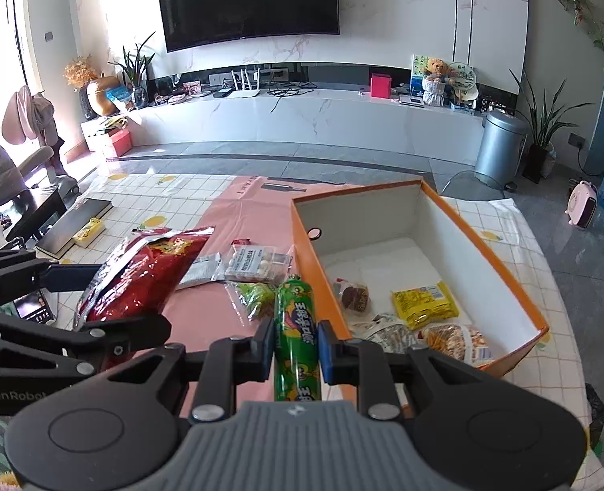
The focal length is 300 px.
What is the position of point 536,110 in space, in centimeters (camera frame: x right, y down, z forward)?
(146.9, -86.3, 130.3)

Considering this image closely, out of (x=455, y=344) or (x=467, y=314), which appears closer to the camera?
(x=455, y=344)

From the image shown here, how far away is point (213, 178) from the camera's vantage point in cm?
69.7

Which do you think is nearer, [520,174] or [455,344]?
[455,344]

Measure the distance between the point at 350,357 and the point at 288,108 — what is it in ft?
5.898

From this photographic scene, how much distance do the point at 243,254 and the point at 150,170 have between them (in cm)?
163.2

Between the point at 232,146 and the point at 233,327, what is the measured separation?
1685 millimetres

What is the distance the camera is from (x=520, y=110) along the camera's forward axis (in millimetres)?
1434

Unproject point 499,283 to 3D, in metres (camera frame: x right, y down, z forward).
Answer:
(0.242, 0.044, 0.308)

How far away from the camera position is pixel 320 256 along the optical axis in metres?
0.479

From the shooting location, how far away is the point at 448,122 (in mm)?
1476

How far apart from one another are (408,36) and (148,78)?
1947mm

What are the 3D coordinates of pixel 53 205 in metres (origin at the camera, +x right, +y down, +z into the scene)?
(-0.793, -0.137, 0.708)

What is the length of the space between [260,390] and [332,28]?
1.802 metres

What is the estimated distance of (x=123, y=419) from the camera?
0.046 metres

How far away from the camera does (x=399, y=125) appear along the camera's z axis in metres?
1.578

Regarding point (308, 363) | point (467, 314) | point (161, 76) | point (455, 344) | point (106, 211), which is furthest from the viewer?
point (161, 76)

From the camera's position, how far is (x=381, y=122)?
1.602 m

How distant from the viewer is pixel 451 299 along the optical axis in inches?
15.11

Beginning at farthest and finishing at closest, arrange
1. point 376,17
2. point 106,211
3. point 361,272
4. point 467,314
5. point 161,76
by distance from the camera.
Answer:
1. point 161,76
2. point 376,17
3. point 106,211
4. point 361,272
5. point 467,314

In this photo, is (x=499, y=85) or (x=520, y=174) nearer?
(x=499, y=85)

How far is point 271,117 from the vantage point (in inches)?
68.04

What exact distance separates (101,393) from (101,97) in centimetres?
266.7
